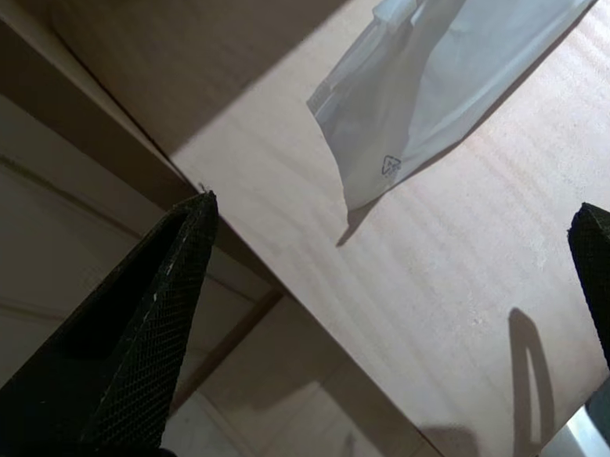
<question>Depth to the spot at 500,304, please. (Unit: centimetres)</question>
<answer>About 19.3 centimetres.</answer>
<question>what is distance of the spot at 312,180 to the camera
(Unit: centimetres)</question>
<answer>Close to 22.6 centimetres.</answer>
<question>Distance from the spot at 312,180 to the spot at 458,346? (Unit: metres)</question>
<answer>0.094 metres</answer>
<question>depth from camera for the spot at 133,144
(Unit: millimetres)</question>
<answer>Its depth is about 209 millimetres.</answer>
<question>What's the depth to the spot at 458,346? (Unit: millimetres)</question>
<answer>Maybe 192 millimetres.</answer>
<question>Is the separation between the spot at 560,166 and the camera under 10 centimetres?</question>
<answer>no</answer>
